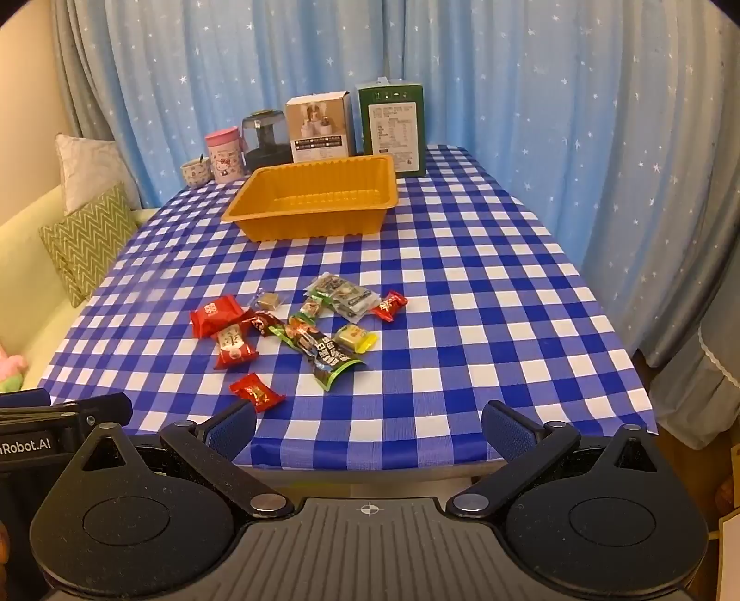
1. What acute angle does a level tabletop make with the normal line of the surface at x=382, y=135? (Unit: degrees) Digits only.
1
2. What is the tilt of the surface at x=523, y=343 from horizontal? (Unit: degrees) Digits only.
0
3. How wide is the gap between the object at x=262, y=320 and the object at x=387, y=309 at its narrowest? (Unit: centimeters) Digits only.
10.6
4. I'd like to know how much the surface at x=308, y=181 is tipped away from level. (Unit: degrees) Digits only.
82
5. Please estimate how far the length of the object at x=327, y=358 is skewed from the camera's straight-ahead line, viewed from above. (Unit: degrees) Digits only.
40
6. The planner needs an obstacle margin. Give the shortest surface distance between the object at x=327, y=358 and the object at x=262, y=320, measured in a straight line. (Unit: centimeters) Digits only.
1.9
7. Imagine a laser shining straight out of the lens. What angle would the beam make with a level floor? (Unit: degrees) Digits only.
41
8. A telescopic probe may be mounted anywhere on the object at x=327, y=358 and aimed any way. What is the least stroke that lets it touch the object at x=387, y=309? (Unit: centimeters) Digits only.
6.4
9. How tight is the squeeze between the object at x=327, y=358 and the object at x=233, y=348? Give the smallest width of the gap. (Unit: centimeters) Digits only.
3.6
